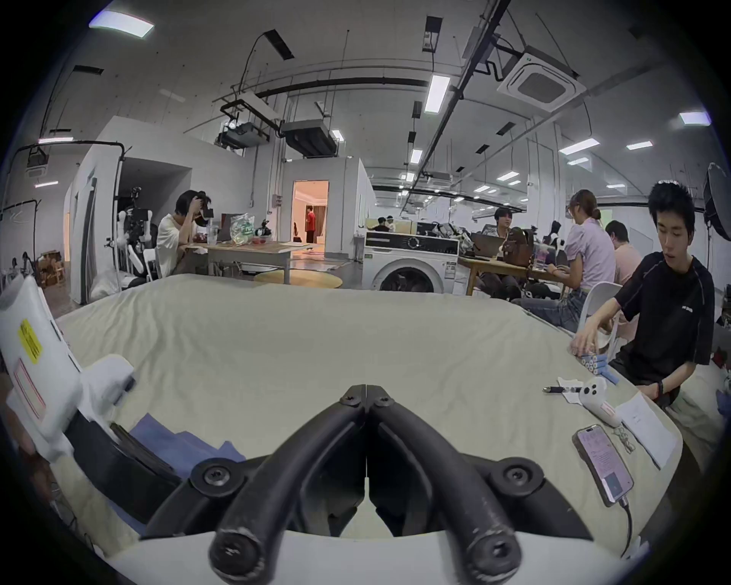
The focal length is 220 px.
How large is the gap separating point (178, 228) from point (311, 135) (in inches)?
179.21

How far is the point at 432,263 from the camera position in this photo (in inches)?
50.07

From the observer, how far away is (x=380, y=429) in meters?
0.070

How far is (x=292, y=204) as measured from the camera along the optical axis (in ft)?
19.273

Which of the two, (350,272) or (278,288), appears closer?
(278,288)

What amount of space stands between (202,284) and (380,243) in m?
1.019

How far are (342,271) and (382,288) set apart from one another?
3.412 meters

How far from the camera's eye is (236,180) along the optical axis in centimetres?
470.0

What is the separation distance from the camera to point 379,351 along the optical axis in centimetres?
47.5

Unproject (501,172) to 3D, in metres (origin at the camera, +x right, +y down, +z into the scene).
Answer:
(4.856, -4.270, 5.942)

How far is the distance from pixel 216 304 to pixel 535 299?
1635mm

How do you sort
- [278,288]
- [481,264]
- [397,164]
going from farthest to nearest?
[397,164]
[481,264]
[278,288]

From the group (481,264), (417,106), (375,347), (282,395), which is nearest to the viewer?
(282,395)

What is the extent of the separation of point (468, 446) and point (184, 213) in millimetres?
1940

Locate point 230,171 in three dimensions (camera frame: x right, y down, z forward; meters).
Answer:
(-3.566, -3.207, 4.406)

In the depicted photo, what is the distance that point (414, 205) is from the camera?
7.161 metres

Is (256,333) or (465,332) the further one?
(465,332)

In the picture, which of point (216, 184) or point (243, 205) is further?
point (243, 205)

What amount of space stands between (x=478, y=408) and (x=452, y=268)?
1.090 meters

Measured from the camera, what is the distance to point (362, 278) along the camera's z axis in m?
1.344

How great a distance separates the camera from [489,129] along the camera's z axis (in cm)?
525.3

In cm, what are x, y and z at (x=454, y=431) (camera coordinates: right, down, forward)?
(12.8, 20.0, 25.4)

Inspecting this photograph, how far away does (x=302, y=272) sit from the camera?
2083 millimetres
